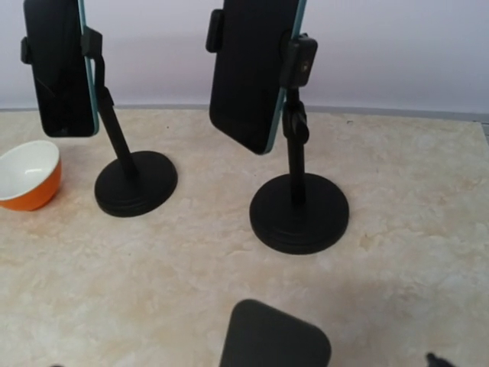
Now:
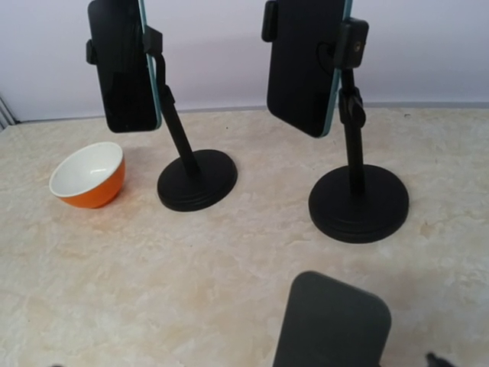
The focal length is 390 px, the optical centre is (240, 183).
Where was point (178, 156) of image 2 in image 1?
[116, 158]
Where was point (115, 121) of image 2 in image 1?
[51, 124]
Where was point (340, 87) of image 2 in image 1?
[285, 102]
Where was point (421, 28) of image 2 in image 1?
[368, 36]
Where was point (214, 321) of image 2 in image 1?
[154, 334]
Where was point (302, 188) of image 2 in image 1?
[244, 195]
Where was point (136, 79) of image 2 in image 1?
[73, 83]
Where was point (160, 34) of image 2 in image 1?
[100, 36]
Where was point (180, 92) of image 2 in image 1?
[120, 86]
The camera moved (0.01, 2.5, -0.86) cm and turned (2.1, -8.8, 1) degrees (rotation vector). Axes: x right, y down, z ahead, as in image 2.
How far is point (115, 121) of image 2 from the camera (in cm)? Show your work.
Same point in image 1: (51, 124)
Lens distortion: too large to triangulate
Depth by eye ≈ 41.4 cm
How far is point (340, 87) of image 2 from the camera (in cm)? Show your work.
Same point in image 1: (285, 102)
Lens distortion: small
Without the rotation = (285, 102) rotated by (-2.1, 8.8, -1) degrees = (345, 113)
Shift in y = 113 − 87 = 26 px
Pixels from centre = 113 − 183 = -70 px
Depth = (focal length × move down − pixels from centre × move ahead) / shift = (390 × 2.5 − (-70) × (-0.86)) / 26 = (975 − 60.2) / 26 = 914.8 / 26 = 35.2 cm
